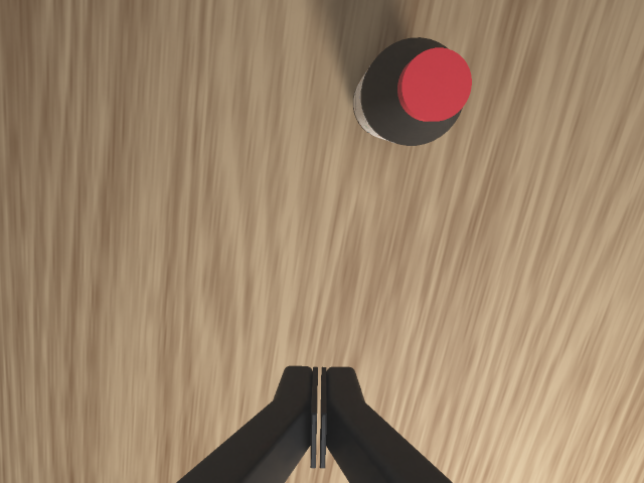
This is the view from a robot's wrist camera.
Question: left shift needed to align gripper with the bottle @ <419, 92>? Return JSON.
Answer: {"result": false}

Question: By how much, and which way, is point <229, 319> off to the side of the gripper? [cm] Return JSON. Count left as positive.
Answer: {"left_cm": 8.9}

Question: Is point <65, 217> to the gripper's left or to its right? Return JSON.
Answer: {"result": "left"}

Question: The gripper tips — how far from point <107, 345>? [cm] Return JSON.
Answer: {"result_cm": 35.5}

